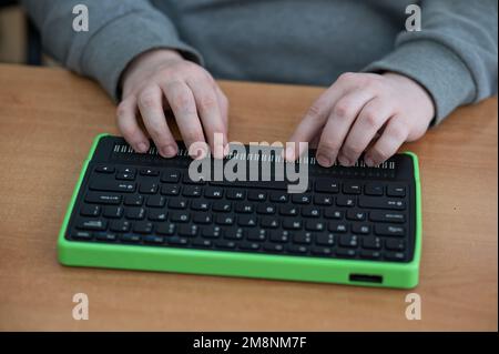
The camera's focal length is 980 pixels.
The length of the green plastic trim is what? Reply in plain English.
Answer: The actual length of the green plastic trim is close to 30.1 cm.
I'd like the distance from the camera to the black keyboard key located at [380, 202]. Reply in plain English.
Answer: From the viewpoint of this photo, the black keyboard key located at [380, 202] is 85.3 cm away.
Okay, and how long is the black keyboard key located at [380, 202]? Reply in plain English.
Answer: From one end to the other, the black keyboard key located at [380, 202] is roughly 4.1 cm.
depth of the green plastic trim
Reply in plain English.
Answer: The green plastic trim sits 81.5 cm from the camera.
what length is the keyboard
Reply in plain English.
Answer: The longest side of the keyboard is approximately 30.2 cm.
